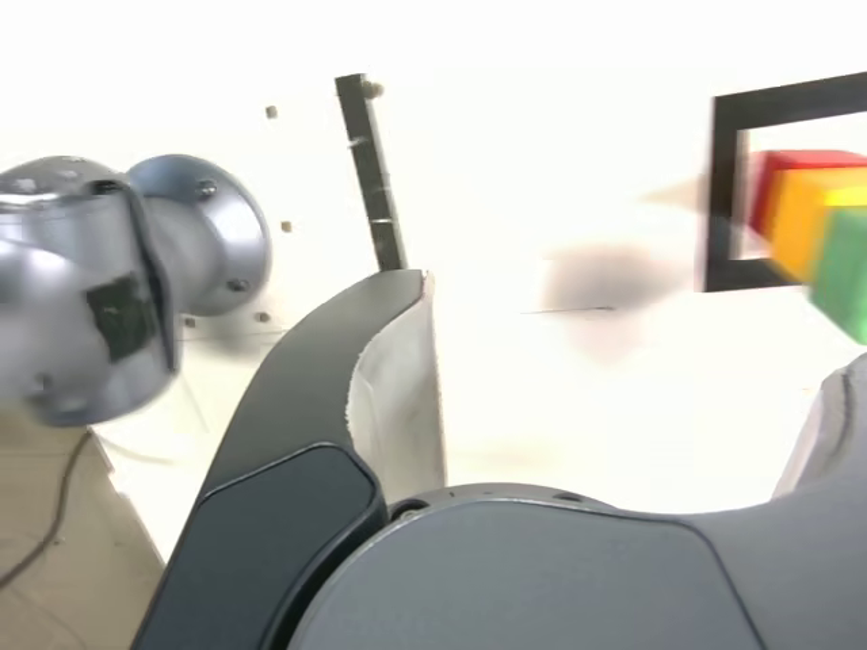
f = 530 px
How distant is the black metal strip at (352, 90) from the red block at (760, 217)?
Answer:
Around 23.1 centimeters, point to point.
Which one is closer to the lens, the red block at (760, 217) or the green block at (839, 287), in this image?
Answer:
Going with the green block.
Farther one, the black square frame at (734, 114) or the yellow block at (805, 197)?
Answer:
That would be the black square frame.
